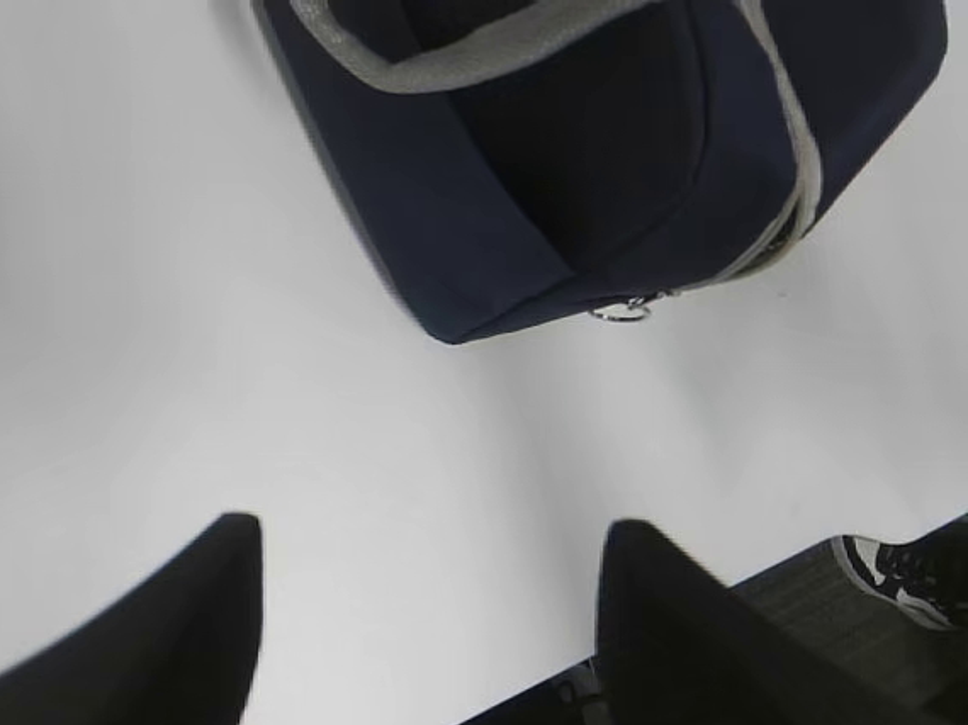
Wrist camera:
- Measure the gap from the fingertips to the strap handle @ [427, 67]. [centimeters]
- 18.7 centimetres from the fingertips.
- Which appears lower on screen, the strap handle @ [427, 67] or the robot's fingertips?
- In the picture, the robot's fingertips appear lower than the strap handle @ [427, 67].
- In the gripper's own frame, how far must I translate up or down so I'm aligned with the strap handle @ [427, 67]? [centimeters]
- It's 7.0 centimetres up in the gripper's frame.
